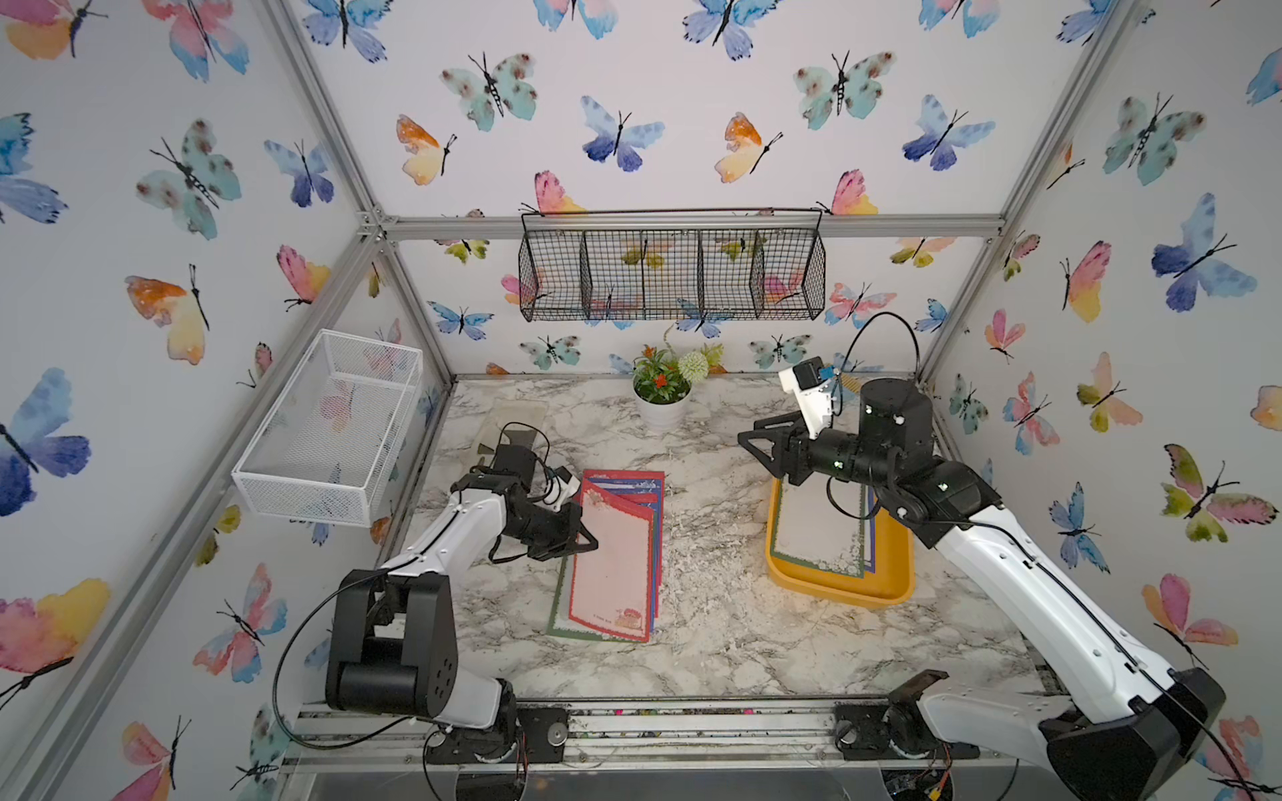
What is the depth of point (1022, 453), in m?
0.947
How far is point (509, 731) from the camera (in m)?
0.672
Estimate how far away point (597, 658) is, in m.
0.827
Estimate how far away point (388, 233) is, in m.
0.955
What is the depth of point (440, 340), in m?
1.181
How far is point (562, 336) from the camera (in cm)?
120.1
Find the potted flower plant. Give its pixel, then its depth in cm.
(663, 380), 101.6 cm
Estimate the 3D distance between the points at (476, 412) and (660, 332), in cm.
47.3
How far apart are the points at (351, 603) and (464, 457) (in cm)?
66.3
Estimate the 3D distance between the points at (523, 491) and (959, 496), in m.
0.526
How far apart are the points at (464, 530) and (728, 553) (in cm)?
53.5
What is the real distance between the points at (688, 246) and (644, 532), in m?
0.557
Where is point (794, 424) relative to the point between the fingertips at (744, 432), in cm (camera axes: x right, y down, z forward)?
5.0, -1.1, -6.7
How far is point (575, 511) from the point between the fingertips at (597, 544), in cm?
10.1
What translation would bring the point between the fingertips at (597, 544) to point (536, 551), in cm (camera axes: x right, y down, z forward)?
-8.8, -0.3, -6.1
